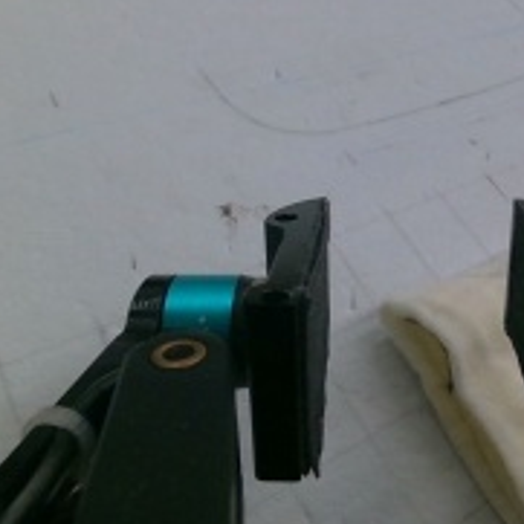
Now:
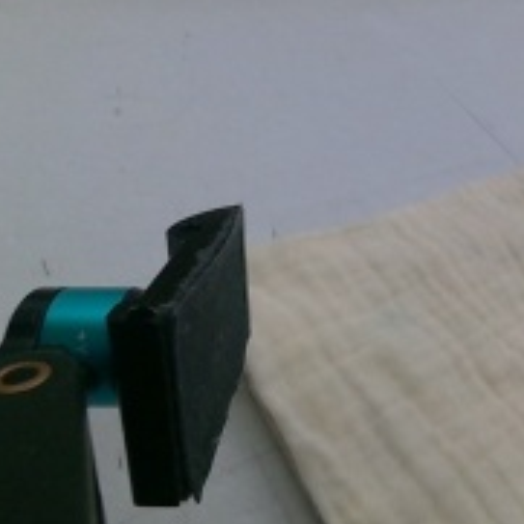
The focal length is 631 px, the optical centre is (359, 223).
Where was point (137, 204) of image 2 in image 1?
[141, 46]
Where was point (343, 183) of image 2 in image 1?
[346, 32]
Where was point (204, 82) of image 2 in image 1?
out of view
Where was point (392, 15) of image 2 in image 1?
out of view
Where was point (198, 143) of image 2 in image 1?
out of view
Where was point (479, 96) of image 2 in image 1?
out of view
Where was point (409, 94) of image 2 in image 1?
out of view
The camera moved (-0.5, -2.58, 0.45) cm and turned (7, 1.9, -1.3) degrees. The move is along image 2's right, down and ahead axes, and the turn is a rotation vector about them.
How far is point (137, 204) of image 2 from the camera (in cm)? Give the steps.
Match in image 1: (141, 46)
Lens distortion: small
Without the rotation = (141, 46) rotated by (-7, -1.9, 1.3) degrees = (127, 120)
Disparity in y = 120 − 204 = -84 px
Pixels from centre = 120 − 223 = -103 px
Depth = (focal length × move down − pixels from centre × move ahead) / disparity = (631 × (-2.58) − (-103) × 0.45) / (-84) = (-1627.98 − (-46.35)) / (-84) = -1581.63 / (-84) = 18.8 cm
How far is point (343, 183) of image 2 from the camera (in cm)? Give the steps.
Match in image 1: (346, 32)
Lens distortion: small
Without the rotation = (346, 32) rotated by (-7, -1.9, 1.3) degrees = (329, 113)
Disparity in y = 113 − 183 = -70 px
Pixels from centre = 113 − 223 = -110 px
Depth = (focal length × move down − pixels from centre × move ahead) / disparity = (631 × (-2.58) − (-110) × 0.45) / (-70) = (-1627.98 − (-49.5)) / (-70) = -1578.48 / (-70) = 22.5 cm
